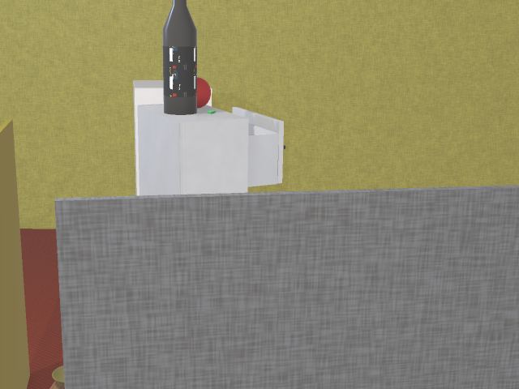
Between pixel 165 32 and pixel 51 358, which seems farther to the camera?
pixel 51 358

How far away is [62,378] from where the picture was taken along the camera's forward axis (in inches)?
68.63

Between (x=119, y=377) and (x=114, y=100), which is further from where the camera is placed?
(x=114, y=100)

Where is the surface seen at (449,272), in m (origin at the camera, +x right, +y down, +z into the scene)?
(0.381, 0.157, 1.440)

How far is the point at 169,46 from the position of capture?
1.578m

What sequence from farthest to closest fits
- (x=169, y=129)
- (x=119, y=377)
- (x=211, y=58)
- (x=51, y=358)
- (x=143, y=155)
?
(x=211, y=58) > (x=51, y=358) > (x=143, y=155) > (x=169, y=129) > (x=119, y=377)

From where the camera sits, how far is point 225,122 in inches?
61.14

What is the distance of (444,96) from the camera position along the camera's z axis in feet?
17.214

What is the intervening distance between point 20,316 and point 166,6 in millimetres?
2718

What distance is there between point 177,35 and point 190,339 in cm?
65.4

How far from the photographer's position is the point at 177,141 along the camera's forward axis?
152.4 cm

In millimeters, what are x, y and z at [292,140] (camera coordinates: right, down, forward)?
(242, -397, 5299)

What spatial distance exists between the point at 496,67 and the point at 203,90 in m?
4.038

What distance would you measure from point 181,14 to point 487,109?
13.621 feet

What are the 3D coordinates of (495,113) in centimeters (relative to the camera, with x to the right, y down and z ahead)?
(173.2, -59.9, 528.9)

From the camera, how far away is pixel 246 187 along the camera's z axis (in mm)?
1614

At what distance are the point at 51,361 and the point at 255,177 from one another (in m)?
2.201

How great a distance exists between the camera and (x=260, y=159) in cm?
163.6

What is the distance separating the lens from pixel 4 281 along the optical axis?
8.810ft

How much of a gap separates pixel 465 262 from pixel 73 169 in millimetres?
4272

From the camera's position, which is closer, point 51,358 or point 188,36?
point 188,36

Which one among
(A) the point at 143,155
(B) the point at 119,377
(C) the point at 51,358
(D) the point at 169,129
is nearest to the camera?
(B) the point at 119,377

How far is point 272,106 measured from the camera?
5231 mm
